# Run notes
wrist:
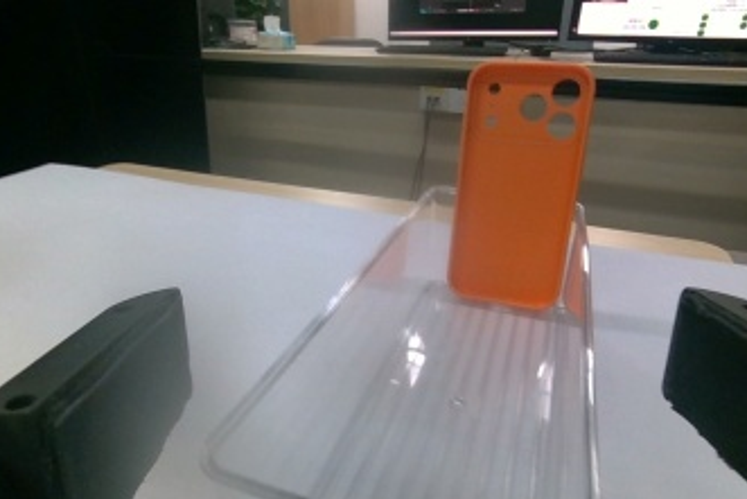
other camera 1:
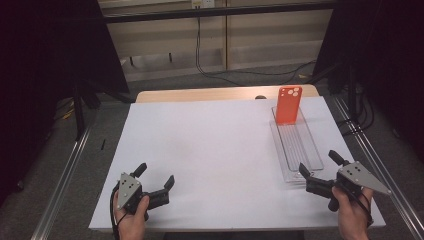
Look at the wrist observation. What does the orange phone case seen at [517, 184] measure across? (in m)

0.07 metres

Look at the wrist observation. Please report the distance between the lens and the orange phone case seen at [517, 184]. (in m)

0.31 metres

